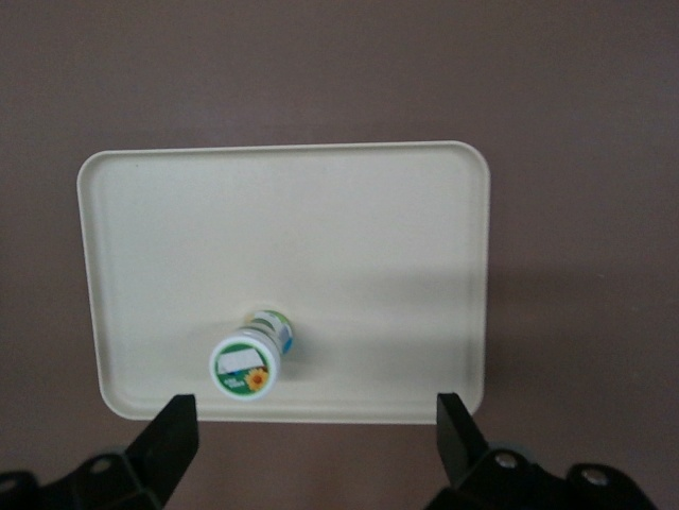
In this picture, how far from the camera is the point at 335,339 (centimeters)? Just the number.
40.0
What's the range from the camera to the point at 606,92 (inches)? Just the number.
14.0
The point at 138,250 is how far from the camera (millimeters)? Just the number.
397
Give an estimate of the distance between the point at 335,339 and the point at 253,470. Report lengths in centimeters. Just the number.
17.0
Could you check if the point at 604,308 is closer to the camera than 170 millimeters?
No.
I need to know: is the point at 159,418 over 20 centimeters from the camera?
No.
